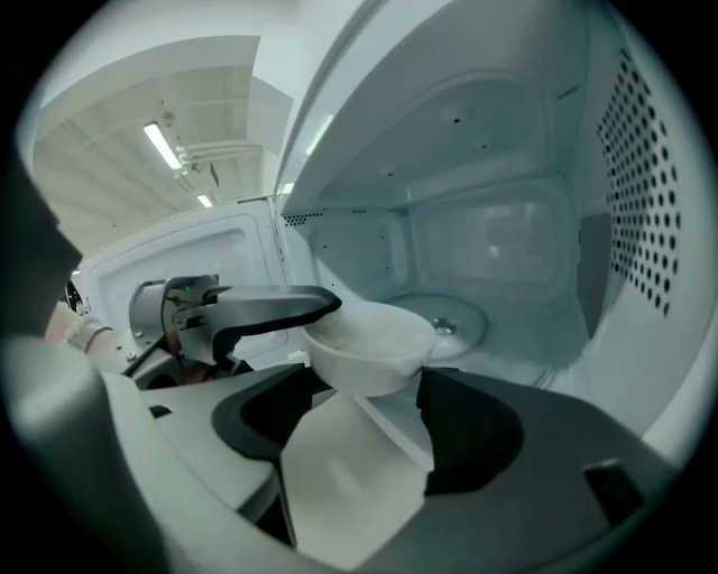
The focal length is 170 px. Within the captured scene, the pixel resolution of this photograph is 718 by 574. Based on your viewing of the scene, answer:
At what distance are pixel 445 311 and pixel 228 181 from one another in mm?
4403

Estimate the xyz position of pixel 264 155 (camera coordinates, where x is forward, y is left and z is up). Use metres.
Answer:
(1.621, 1.189, 1.594)

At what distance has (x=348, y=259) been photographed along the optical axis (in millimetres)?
288

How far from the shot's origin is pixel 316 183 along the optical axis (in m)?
0.131

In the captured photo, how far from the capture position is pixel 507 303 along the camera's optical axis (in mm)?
194

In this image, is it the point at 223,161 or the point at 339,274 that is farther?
the point at 223,161

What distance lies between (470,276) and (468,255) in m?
0.035

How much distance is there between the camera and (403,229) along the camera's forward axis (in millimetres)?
329

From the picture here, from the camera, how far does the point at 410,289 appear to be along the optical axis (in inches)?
13.27

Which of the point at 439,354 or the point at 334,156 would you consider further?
the point at 439,354

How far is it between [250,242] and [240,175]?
4020mm

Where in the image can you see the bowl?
(369,346)

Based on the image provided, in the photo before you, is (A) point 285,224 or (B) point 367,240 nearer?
(A) point 285,224

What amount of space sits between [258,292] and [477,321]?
23.4 cm

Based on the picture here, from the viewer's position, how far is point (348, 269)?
291 mm

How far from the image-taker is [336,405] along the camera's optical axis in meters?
0.161

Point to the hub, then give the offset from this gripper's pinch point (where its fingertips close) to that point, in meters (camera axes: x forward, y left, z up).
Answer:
(447, 327), offset (0.082, -0.111, 0.001)

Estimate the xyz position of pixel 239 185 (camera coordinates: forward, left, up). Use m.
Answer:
(2.997, 2.711, 2.217)

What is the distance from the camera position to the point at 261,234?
0.201 metres
